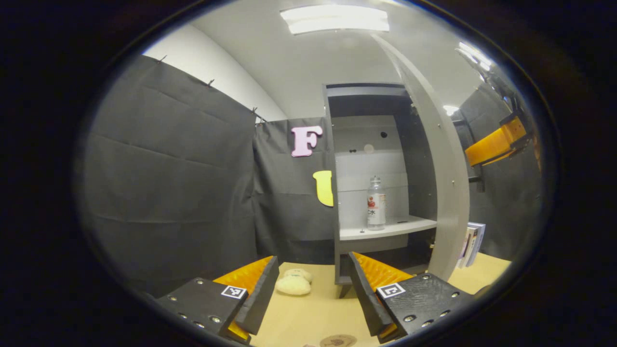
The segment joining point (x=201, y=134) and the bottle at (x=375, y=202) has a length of one hundred twenty-two centimetres.
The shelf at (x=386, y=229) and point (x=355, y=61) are two hundred ninety-nine centimetres apart.
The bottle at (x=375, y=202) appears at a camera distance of fifty-six centimetres.
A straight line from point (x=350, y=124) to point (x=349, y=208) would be sixty centimetres long.
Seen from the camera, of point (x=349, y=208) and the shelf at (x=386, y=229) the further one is point (x=349, y=208).
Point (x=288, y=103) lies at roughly three hundred thirty-eight centimetres from the camera.
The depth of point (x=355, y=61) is one hundred ninety-six centimetres.
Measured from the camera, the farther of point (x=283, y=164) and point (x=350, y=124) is point (x=283, y=164).
